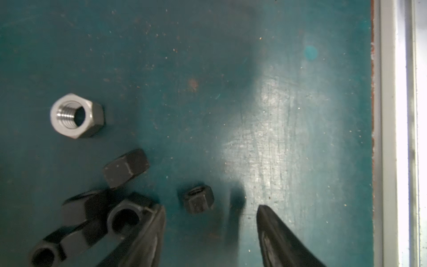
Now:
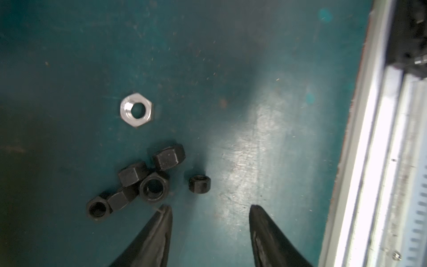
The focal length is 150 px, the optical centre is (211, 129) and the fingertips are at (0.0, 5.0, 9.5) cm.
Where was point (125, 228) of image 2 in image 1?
out of view
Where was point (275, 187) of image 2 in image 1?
[287, 182]
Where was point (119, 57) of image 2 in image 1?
[49, 56]
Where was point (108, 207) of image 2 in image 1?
[59, 254]
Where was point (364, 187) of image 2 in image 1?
[416, 157]
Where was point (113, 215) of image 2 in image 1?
[71, 262]
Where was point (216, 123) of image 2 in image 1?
[188, 112]
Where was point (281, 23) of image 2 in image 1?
out of view
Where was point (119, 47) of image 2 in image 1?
[45, 43]
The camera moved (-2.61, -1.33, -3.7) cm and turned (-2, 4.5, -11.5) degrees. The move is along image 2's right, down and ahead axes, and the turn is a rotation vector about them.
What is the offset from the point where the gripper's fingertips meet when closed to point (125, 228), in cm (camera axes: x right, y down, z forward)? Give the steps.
In image 1: out of view, so can't triangulate
Depth: about 12.9 cm
Right of the camera: about -7.4 cm
Down from the camera: about 8.0 cm
Offset = (right, down, depth) - fingertips = (-7.4, 8.0, 12.9) - (0.0, 5.0, 9.5) = (-7.4, 3.0, 3.4) cm
Between the fingers? no
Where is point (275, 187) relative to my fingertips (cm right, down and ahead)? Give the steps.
In image 1: (287, 182)
Lens distortion: small
Corrected for the turn = (287, 182) rotated by (2, -4.5, 11.5) degrees = (261, 187)
Parallax in x = 261 - 275 = -14 px
Pixels from centre = 261 - 211 = 50 px
Depth = (focal length * move right - pixels from centre * move ahead) / parallax = (150 * (-2.61) - 50 * (-3.7)) / (-14) = (-391.5 - (-185)) / (-14) = -206.5 / (-14) = 14.8 cm
Right of the camera: about 6.4 cm
Down from the camera: about 5.4 cm
Offset = (right, down, depth) - fingertips = (6.4, 5.4, 14.8) - (0.0, 5.0, 9.5) = (6.4, 0.4, 5.3) cm
Between the fingers? no
